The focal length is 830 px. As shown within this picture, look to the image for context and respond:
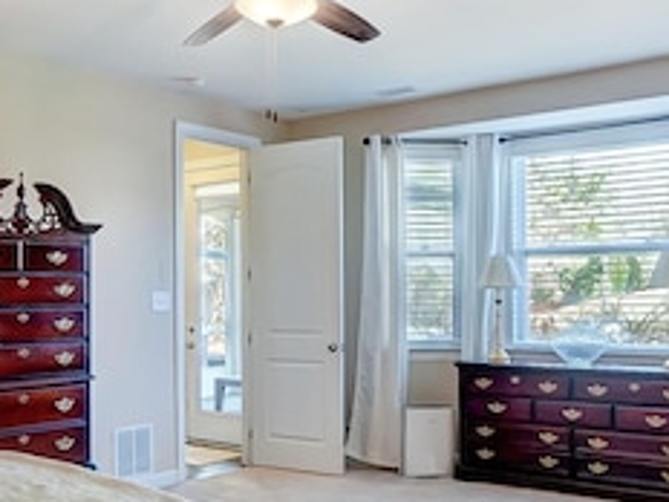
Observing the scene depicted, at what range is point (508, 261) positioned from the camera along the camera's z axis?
5.82 metres

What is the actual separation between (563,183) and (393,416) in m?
1.95

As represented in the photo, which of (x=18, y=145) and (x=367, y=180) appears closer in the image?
(x=18, y=145)

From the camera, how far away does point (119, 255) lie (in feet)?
16.1

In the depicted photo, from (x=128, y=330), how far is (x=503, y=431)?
247 cm

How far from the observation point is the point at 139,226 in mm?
5069

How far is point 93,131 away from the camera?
482 centimetres

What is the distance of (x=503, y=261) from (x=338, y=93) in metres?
1.56

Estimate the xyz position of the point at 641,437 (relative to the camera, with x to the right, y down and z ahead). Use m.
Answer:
(1.73, 1.09, 5.08)

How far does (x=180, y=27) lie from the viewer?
4107 mm

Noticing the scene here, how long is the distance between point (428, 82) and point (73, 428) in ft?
10.4

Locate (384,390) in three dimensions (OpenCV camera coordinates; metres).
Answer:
(0.32, 0.99, 5.90)

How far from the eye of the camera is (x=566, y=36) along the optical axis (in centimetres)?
465

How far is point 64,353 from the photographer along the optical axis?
3794mm

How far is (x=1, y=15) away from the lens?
3.83 m

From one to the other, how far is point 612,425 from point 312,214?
227cm

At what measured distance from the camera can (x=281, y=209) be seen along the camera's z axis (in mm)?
5909

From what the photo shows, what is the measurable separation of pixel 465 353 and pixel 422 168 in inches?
53.2

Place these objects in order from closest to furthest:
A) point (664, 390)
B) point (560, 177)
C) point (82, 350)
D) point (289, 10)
point (289, 10) → point (82, 350) → point (664, 390) → point (560, 177)

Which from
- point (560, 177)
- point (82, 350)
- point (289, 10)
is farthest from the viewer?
point (560, 177)

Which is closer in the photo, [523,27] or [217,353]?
[523,27]

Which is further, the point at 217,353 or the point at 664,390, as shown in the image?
the point at 217,353

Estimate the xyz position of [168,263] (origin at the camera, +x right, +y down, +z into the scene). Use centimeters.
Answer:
(-108, 9, 525)
